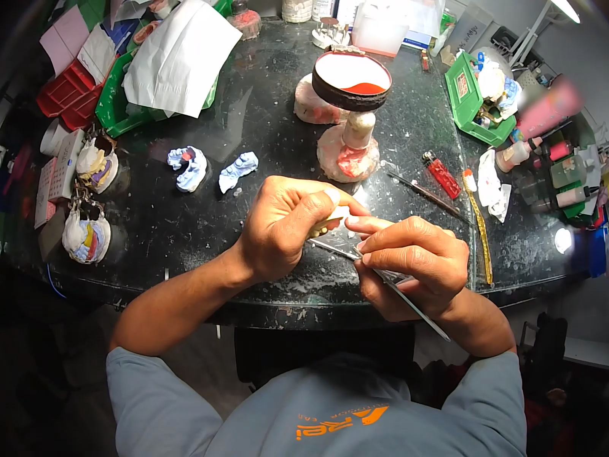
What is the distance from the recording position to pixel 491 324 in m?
0.22

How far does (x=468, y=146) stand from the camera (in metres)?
0.33

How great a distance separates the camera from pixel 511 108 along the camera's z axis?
0.786ft

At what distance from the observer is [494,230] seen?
30.8cm

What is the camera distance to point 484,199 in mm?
304

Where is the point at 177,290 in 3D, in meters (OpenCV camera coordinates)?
(-0.128, 0.061, 0.204)

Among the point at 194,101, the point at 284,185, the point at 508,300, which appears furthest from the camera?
the point at 508,300

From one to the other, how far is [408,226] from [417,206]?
0.17 metres

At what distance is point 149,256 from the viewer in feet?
0.92

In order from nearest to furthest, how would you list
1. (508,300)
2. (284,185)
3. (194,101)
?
(284,185), (194,101), (508,300)

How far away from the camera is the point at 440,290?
15.2cm

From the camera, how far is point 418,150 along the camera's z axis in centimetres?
32.1

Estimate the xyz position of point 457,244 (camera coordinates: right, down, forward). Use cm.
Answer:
(12.3, 1.2, 15.8)

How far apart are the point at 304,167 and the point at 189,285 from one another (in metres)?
0.20

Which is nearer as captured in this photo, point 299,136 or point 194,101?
point 194,101

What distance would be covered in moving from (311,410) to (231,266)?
0.25m

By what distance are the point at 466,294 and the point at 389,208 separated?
15.5 centimetres

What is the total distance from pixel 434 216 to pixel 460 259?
0.17 metres

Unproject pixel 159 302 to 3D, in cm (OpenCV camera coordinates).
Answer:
(-15.3, 7.6, 20.3)

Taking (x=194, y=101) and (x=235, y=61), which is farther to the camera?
(x=235, y=61)

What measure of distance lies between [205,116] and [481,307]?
0.48 meters

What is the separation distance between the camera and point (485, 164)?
0.32m
